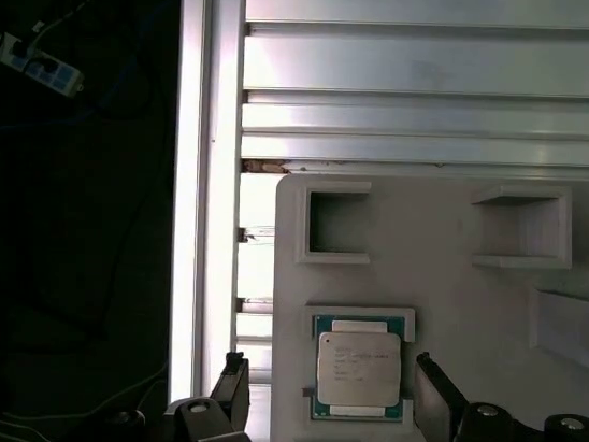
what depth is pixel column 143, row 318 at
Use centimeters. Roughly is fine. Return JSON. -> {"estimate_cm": 108}
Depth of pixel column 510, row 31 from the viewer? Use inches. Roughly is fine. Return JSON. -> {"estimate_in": 10}
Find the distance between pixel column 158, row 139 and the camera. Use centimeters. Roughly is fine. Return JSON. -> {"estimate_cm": 109}
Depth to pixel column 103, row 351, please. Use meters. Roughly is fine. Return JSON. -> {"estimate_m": 1.08}
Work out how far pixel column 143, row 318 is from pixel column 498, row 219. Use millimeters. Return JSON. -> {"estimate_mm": 1009}
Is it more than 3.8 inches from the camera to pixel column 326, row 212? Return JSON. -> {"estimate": true}
